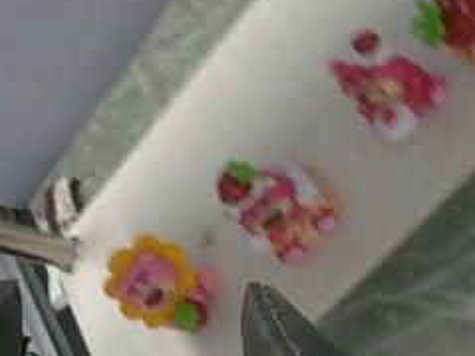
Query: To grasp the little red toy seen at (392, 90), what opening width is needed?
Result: 3.4 centimetres
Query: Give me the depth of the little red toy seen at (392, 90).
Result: 39.5 centimetres
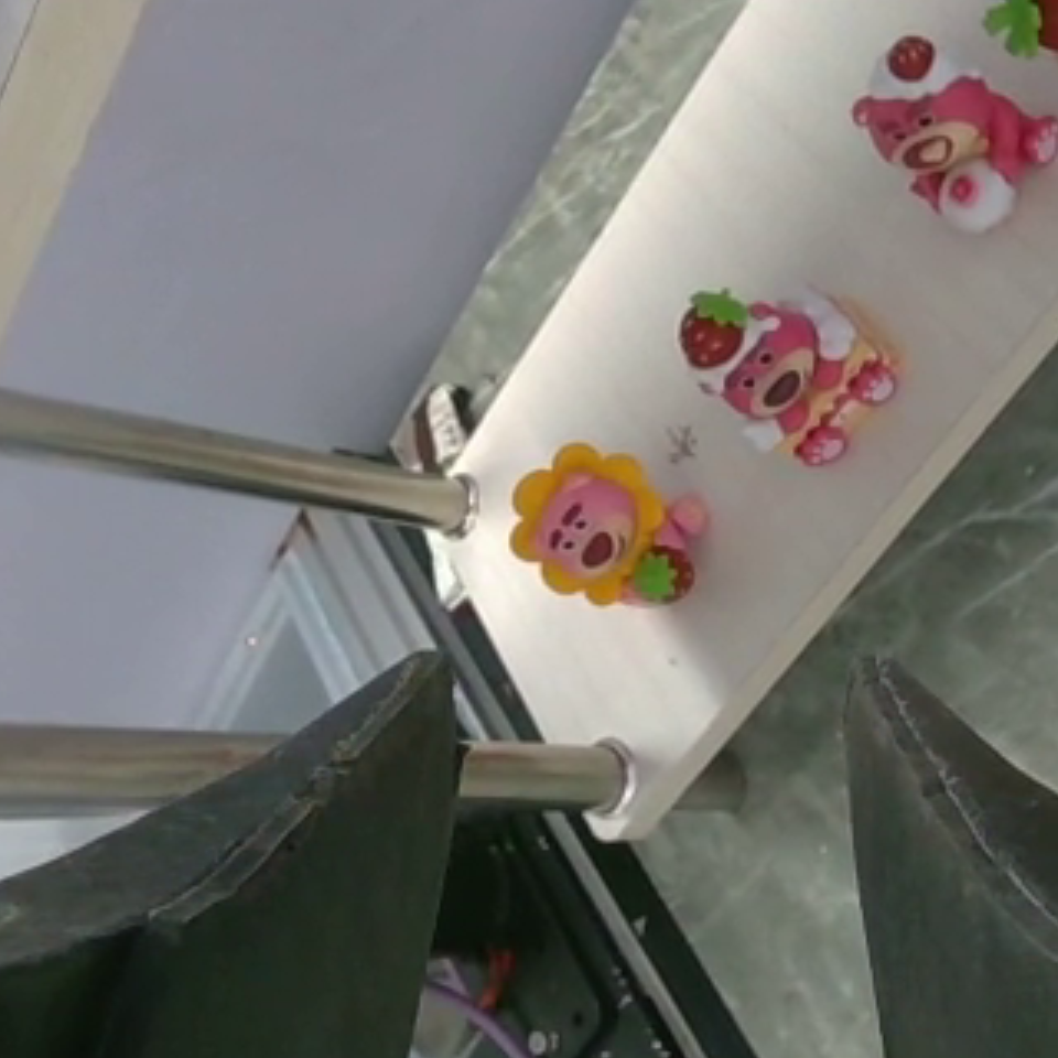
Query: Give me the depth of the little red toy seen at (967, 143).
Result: 38.4 centimetres
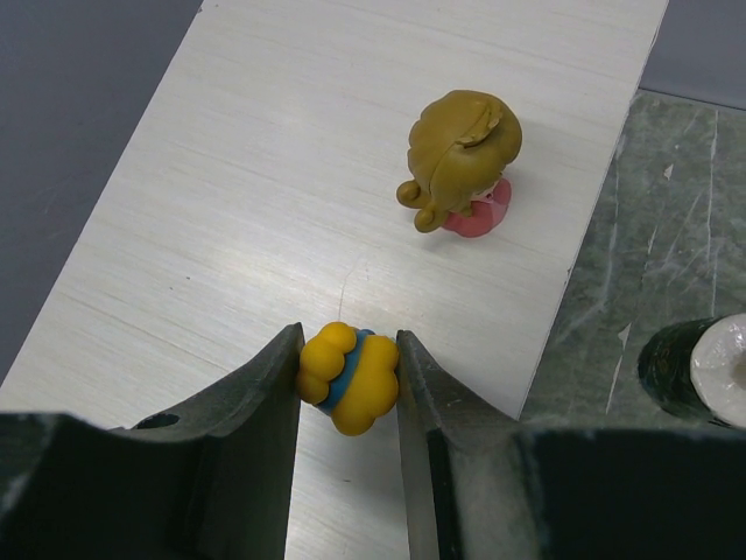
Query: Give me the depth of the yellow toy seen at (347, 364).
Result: 12.5 centimetres
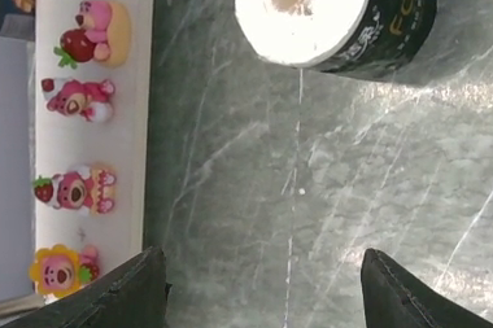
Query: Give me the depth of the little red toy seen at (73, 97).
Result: 47.6 centimetres
